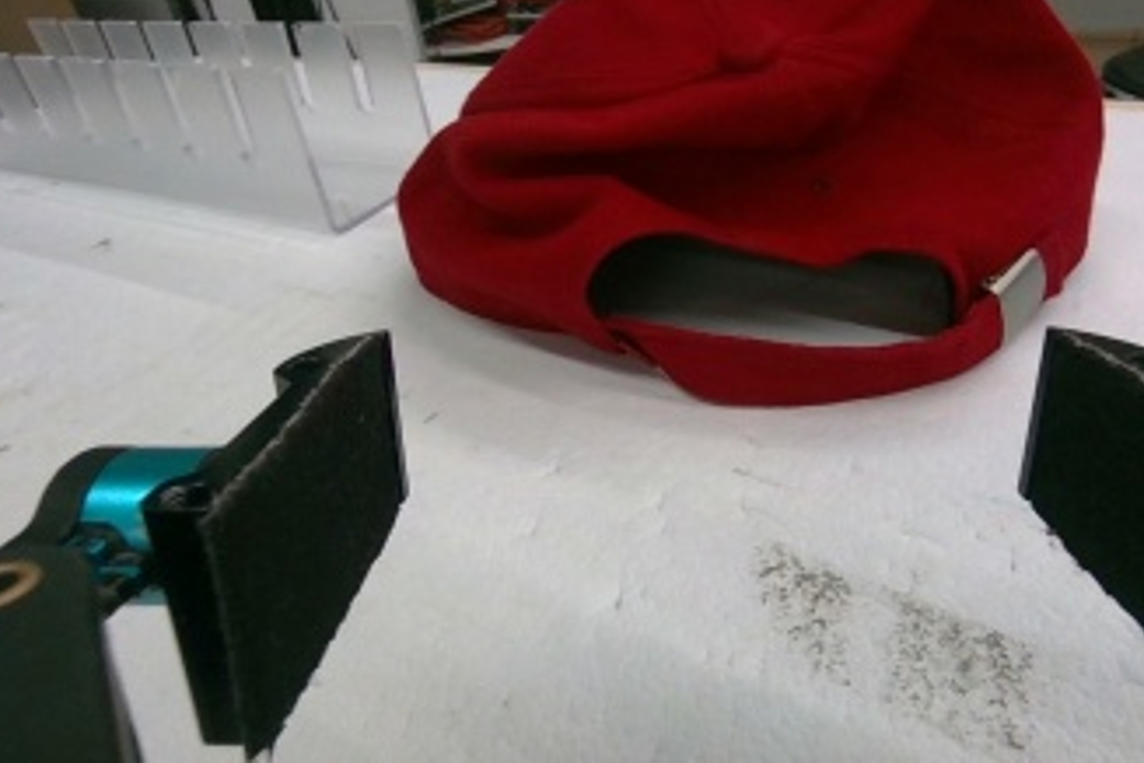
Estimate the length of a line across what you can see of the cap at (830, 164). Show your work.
True span ≈ 19.7 cm
Edge pixels: (414, 164), (1100, 164)
Span in the image = 1100 - 414 = 686 px
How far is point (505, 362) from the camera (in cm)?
22.2
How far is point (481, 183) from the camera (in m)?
0.205
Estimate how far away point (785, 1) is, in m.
0.204
